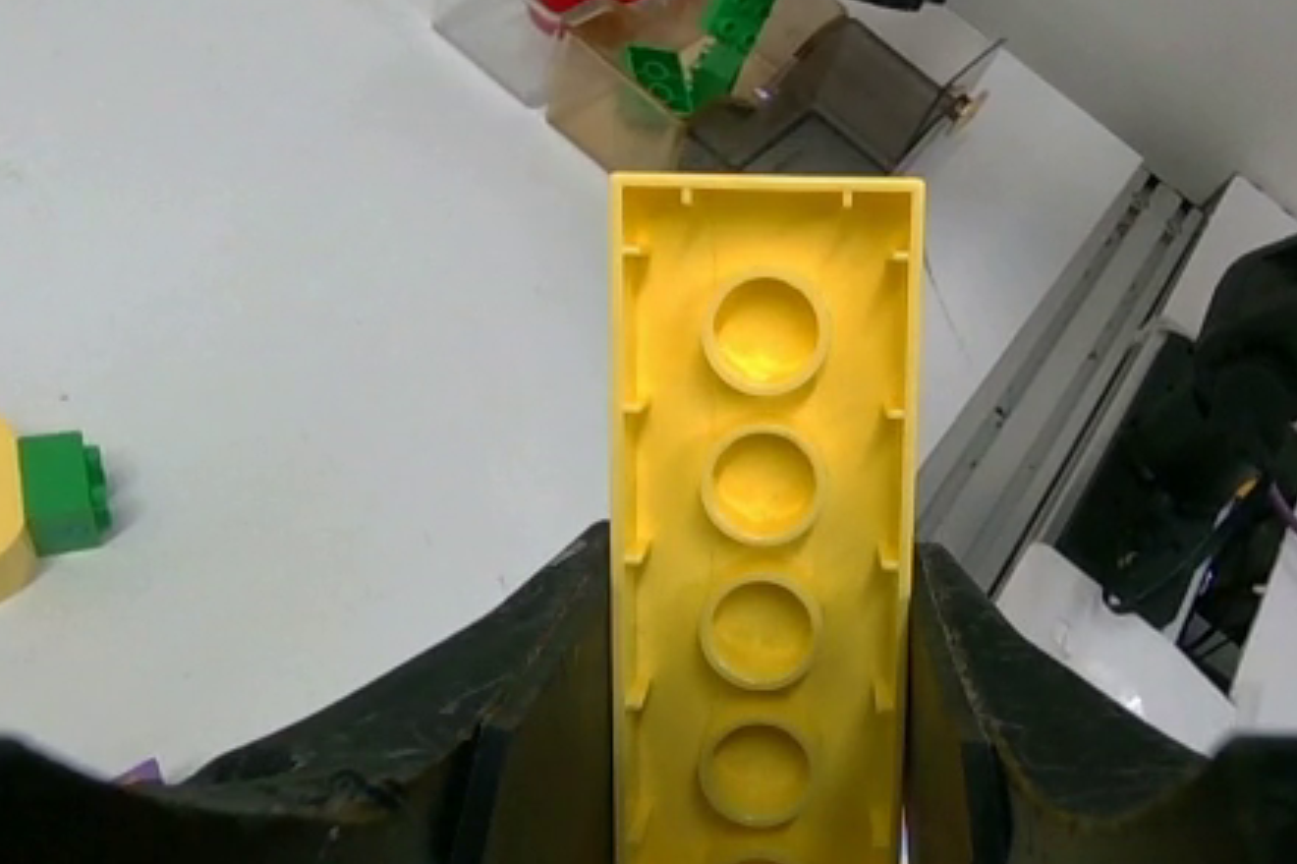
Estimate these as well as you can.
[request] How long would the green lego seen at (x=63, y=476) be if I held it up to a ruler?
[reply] Roughly 1.6in.
